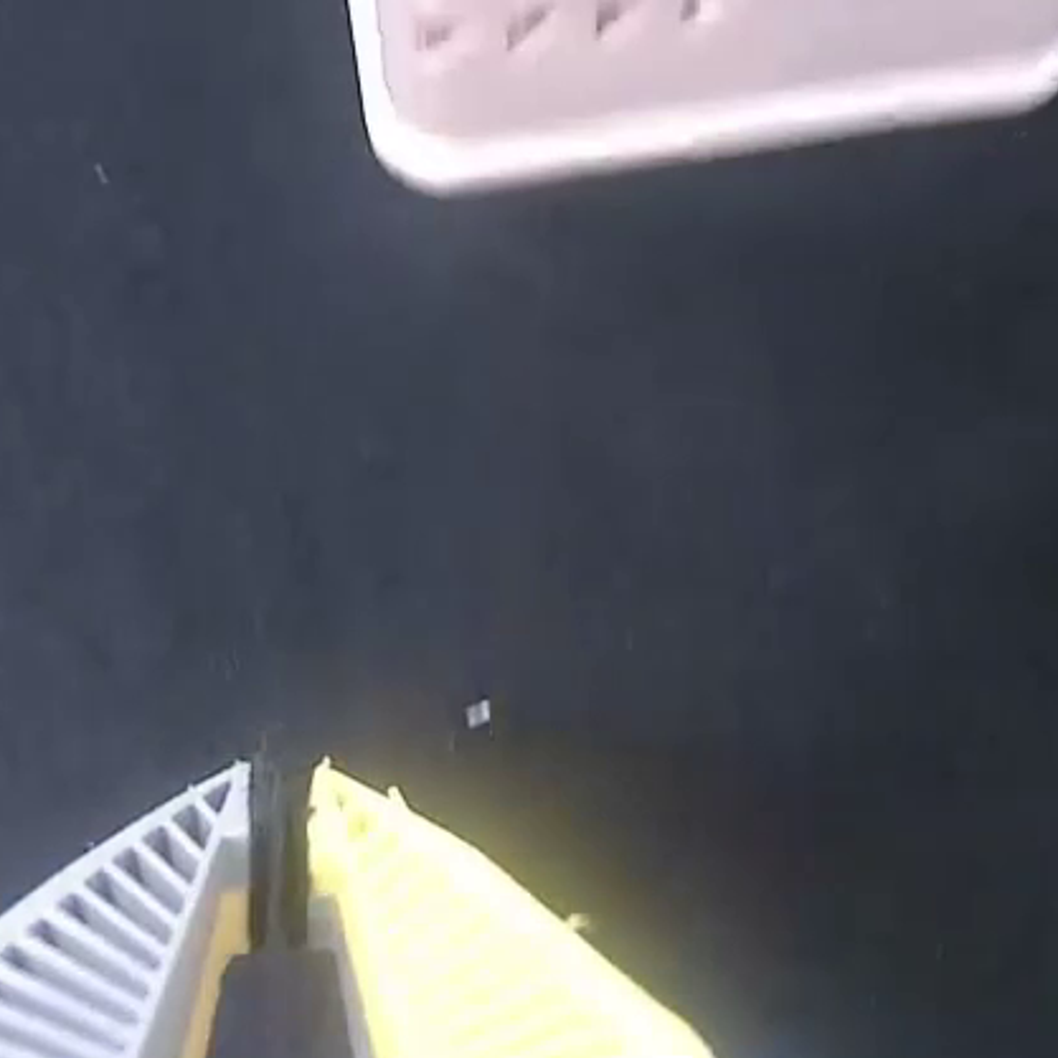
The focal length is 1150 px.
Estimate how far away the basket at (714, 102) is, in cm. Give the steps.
Actual size ≈ 13.7 cm
Edges: (361, 97), (1051, 97)
Apparent size = 1051 - 361 = 690 px
Depth = focal length · actual size / apparent size = 1150 · 13.7 / 690 = 22.8 cm
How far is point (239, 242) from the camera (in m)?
0.235
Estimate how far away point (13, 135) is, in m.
0.253
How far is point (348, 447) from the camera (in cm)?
21.5
